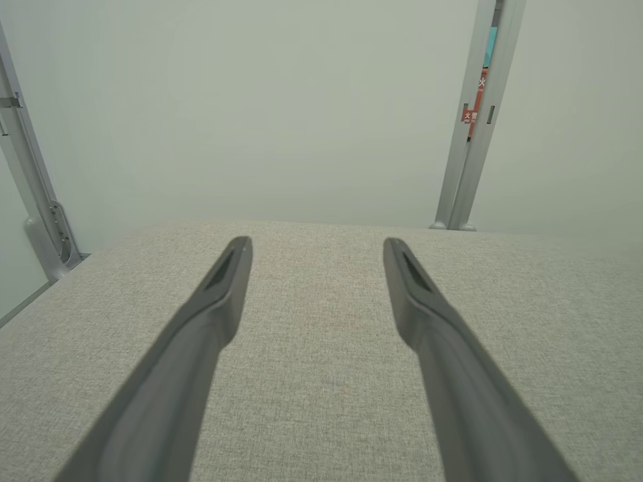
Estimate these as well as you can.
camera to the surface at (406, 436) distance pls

0.206 metres

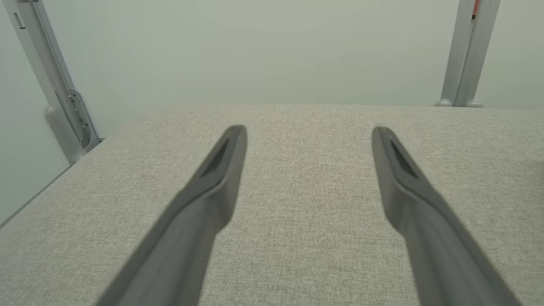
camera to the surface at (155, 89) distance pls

0.831 metres

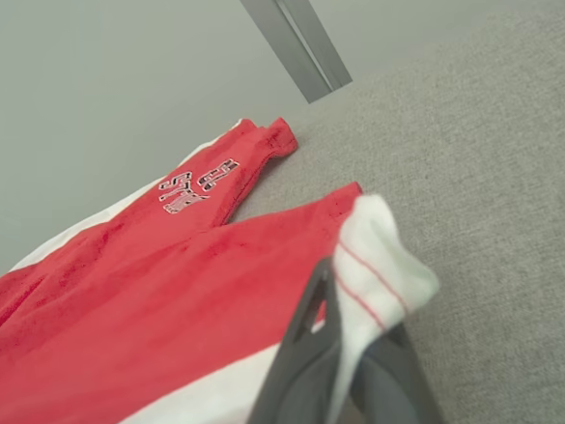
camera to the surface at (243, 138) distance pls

0.336 metres

